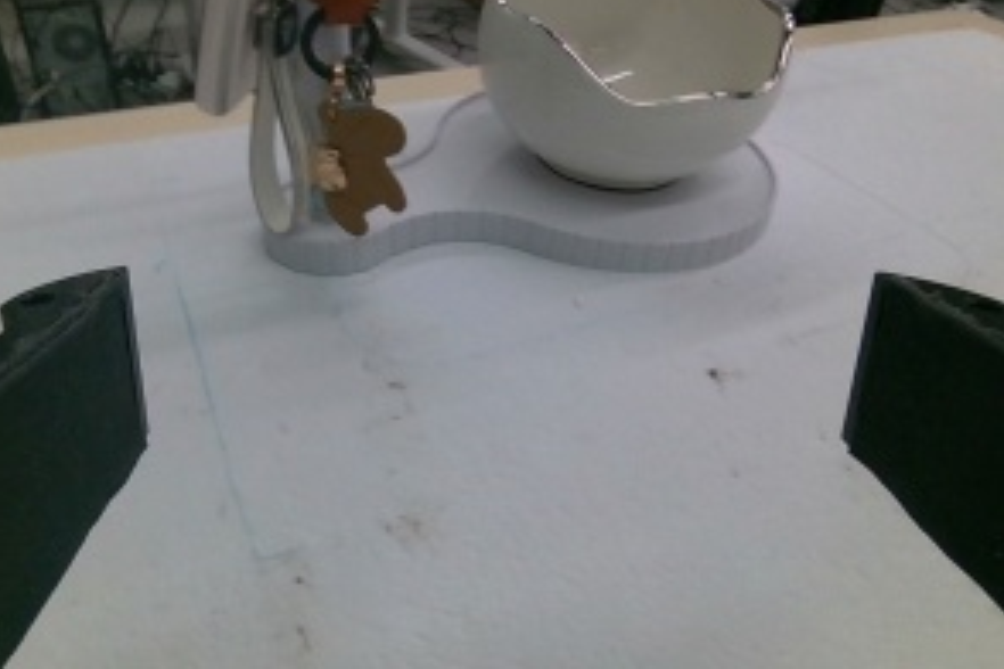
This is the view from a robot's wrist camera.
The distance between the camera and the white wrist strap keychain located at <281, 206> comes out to 30.1 cm.
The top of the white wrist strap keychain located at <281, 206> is 8.5 cm above the work surface.
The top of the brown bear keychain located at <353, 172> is 7.8 cm above the work surface.
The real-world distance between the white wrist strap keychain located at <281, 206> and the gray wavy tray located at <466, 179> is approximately 9.0 cm.
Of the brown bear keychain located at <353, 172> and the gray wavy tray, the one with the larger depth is the gray wavy tray.
